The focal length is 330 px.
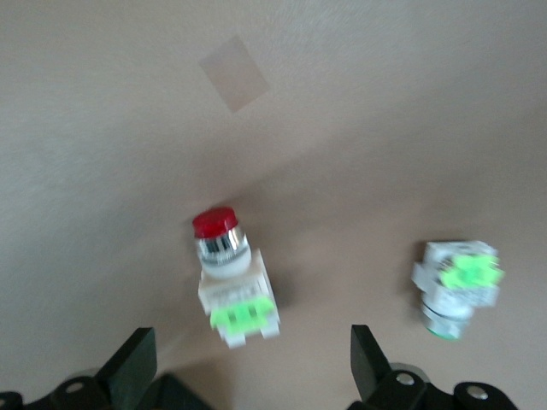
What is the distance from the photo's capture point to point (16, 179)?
0.556 ft

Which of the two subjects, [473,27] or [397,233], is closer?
[473,27]

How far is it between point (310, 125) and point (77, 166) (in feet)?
0.407

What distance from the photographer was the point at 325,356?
0.236m

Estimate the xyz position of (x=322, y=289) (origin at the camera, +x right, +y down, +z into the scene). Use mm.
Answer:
(30, 53, 216)

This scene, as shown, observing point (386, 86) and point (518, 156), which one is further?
point (518, 156)

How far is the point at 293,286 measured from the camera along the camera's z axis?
0.212 m

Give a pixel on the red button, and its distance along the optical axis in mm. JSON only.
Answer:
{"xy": [228, 275], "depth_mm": 176}

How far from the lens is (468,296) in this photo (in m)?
0.197

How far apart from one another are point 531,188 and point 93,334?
0.292 meters

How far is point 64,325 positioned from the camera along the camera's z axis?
202 millimetres

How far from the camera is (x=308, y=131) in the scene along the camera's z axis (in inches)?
7.04

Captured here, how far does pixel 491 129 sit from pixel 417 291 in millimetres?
112

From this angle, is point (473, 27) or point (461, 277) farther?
point (461, 277)

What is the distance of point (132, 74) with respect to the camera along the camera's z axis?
6.26 inches

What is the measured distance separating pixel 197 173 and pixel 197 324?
0.100 m

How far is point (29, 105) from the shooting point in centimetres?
15.8

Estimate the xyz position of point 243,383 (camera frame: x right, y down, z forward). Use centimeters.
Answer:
(-2.4, 12.6, 23.6)
